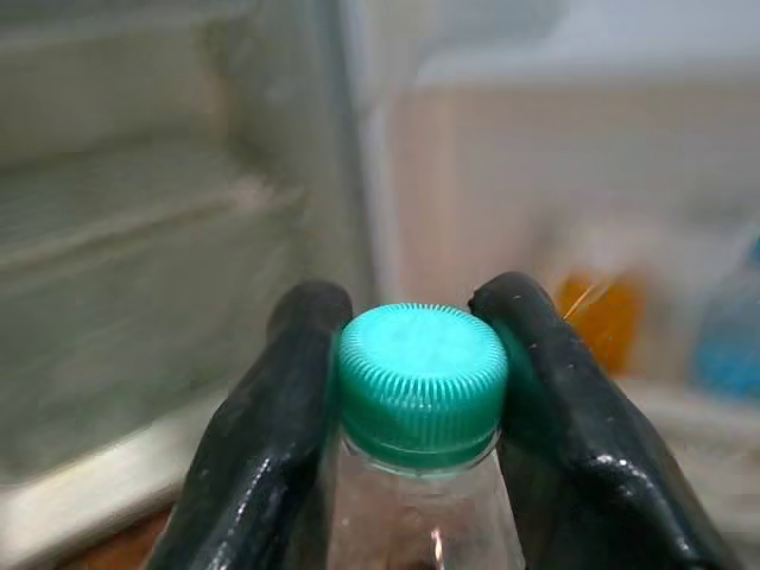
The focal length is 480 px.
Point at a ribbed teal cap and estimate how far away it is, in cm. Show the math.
Location: (420, 367)
Edge pixels: (341, 386), (505, 386)
Size in pixels = 505 - 341 = 164 px
Real size ~ 2.6 cm
Distance = focal length * real size / size in pixels = 480 * 2.6 / 164 = 7.6 cm
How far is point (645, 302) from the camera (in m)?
0.32
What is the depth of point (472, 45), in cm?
26.2
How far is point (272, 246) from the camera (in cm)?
50.0
